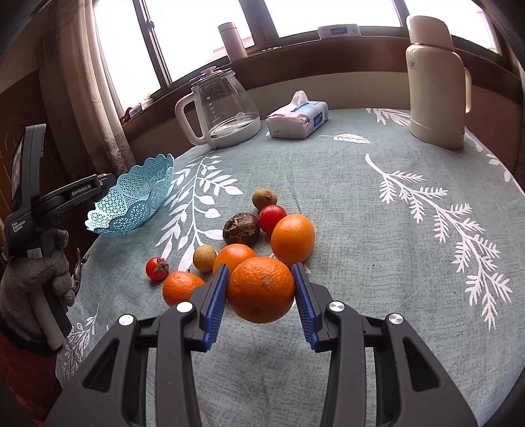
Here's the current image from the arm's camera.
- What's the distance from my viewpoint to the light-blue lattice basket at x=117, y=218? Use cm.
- 23.6 cm.
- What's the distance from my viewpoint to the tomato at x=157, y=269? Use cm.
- 19.1 cm.
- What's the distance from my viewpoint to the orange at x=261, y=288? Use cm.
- 9.3 cm.
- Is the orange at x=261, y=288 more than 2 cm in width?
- Yes.
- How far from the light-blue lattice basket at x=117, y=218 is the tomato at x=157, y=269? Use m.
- 0.117 m.
